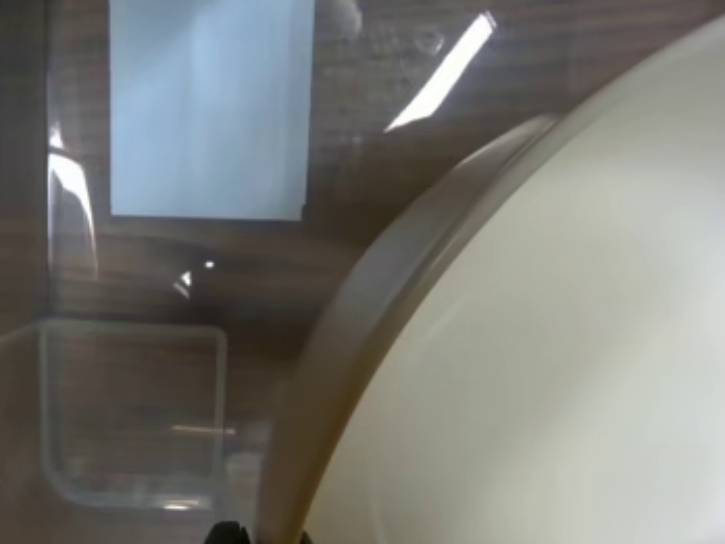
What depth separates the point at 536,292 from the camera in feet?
0.459

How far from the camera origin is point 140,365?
25.4cm

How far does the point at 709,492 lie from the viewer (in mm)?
163

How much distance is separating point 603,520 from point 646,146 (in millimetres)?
86

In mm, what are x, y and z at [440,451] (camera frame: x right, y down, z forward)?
(16, 38, 145)

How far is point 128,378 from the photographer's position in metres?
0.254

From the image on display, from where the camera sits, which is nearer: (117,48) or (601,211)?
(601,211)

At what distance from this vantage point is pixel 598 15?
0.841ft

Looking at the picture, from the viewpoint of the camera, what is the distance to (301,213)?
25.0cm

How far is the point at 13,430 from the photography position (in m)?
0.251

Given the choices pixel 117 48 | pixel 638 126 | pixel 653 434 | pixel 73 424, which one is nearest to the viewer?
pixel 638 126

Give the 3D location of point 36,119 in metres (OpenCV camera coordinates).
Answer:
(-0.118, -0.056, 0.235)

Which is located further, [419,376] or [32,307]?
[32,307]

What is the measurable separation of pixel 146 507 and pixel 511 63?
221 mm

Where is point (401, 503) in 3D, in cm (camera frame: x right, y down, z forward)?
(0.8, 4.9, 14.3)

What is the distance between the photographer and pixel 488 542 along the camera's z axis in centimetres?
15.5

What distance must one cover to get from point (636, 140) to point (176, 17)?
0.168m

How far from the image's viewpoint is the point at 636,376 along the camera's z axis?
0.154 metres

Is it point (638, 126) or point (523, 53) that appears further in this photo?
point (523, 53)

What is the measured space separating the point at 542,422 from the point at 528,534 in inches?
1.10

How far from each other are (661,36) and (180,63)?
170 mm

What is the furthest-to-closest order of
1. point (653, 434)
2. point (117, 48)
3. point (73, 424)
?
1. point (73, 424)
2. point (117, 48)
3. point (653, 434)
